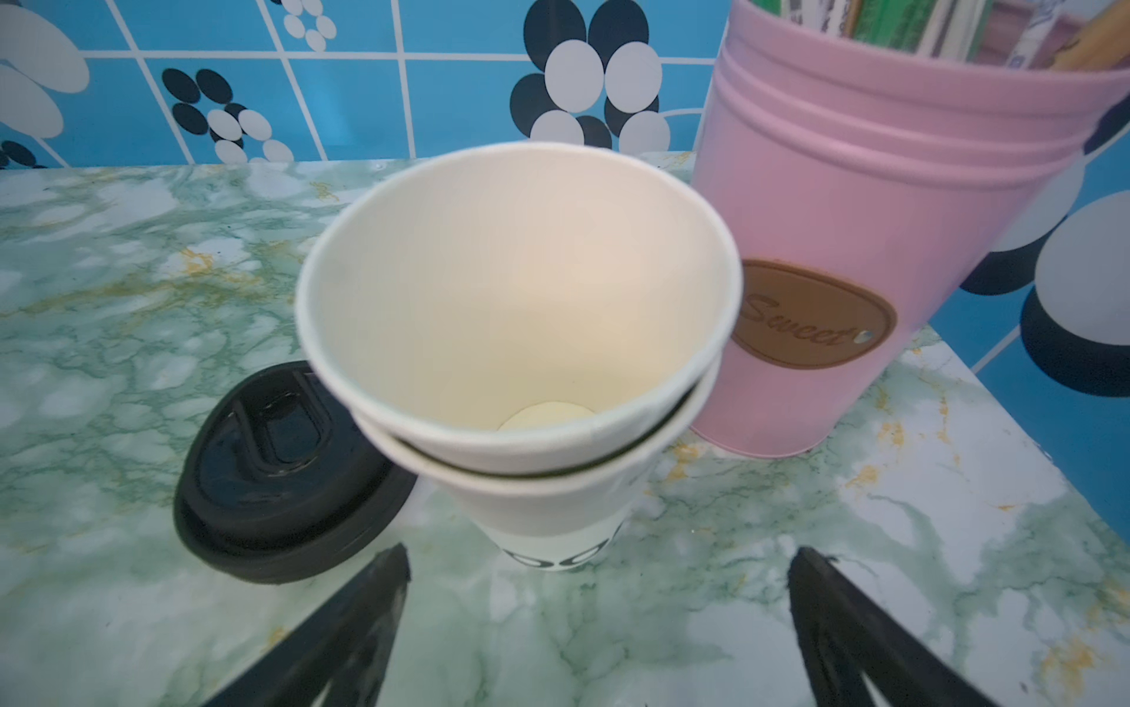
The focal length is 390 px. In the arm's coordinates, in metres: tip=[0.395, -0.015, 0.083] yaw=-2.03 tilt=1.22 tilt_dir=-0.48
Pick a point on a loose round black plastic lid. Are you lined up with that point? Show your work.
Loose round black plastic lid: at (280, 472)
Going straight down, the gripper lands at: (583, 626)
Offset right in the picture ≈ -0.116 m
Offset up in the picture ≈ 0.043 m
Picture right, in the arm's axes = (cos(yaw), sin(yaw)) = (cos(-2.03), sin(-2.03)) = (-0.443, -0.896)
Picture up, in the arm's axes = (-sin(yaw), cos(yaw)) = (0.896, -0.443)
Move = offset right · picture right + offset up · picture up = -0.116 · (-0.443, -0.896) + 0.043 · (0.896, -0.443) = (0.090, 0.085) m
Goal = tip + move = (0.395, -0.015) + (0.090, 0.085) = (0.485, 0.070) m
Length of the move = √(0.090² + 0.085²) = 0.124 m
Lined up (within 0.02 m)? 0.124 ≥ 0.02, so no
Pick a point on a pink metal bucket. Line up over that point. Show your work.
Pink metal bucket: at (856, 215)
Going straight down, the gripper lands at: (583, 626)
Offset right in the picture ≈ 0.066 m
Offset up in the picture ≈ 0.065 m
Picture right, in the arm's axes = (cos(yaw), sin(yaw)) = (cos(-2.03), sin(-2.03)) = (-0.443, -0.896)
Picture up, in the arm's axes = (-sin(yaw), cos(yaw)) = (0.896, -0.443)
Move = offset right · picture right + offset up · picture up = 0.066 · (-0.443, -0.896) + 0.065 · (0.896, -0.443) = (0.029, -0.088) m
Goal = tip + move = (0.395, -0.015) + (0.029, -0.088) = (0.424, -0.103) m
Length of the move = √(0.029² + (-0.088)²) = 0.093 m
Already lined up (within 0.02 m)? 0.093 ≥ 0.02, so no
